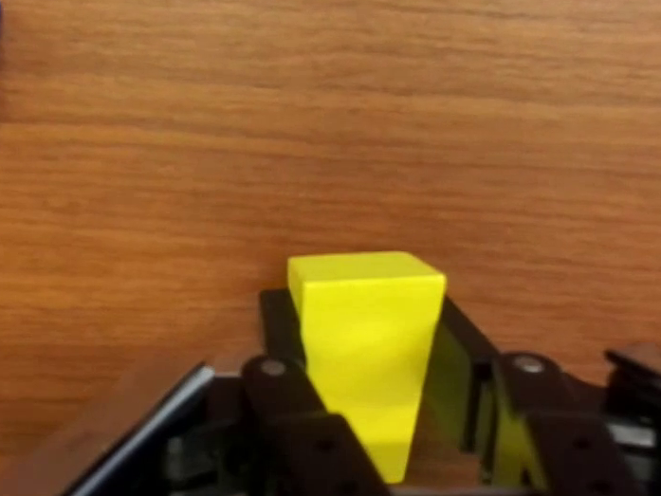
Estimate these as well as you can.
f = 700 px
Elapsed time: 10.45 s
What's the camera's distance to pixel (379, 458) (cm)?
=> about 17.0 cm
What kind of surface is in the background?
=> It is a brown surface with a wood grain.
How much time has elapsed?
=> 10.45 s
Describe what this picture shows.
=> A yellow rectangular block sits between the dark jaws of a gripper, above a brown wood-grain surface.
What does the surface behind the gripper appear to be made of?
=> Wood, or a wood-look laminate
Please tell me whether the yellow block at (369, 336) or pixel (628, 290) is farther from the camera.
=> pixel (628, 290)
